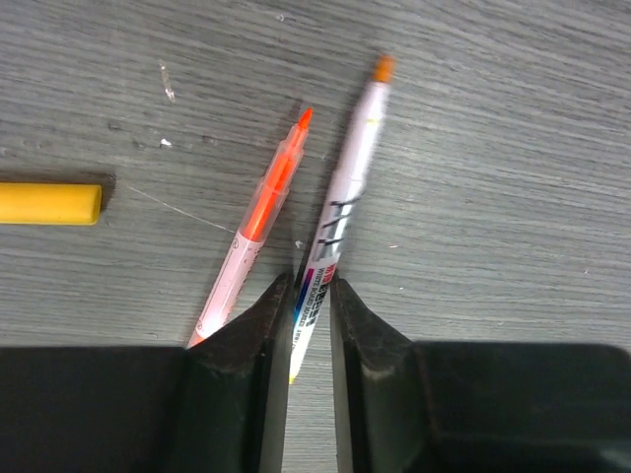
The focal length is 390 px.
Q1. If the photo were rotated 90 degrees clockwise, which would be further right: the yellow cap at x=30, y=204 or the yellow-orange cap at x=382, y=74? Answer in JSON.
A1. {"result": "the yellow-orange cap"}

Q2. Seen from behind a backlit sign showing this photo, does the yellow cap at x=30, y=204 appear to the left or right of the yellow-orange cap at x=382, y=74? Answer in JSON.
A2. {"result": "right"}

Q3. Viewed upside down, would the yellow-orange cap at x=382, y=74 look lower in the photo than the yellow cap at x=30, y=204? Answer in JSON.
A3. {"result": "yes"}

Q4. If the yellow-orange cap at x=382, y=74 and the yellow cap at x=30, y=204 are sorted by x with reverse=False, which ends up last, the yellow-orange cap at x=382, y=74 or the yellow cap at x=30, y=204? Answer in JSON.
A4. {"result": "the yellow-orange cap"}

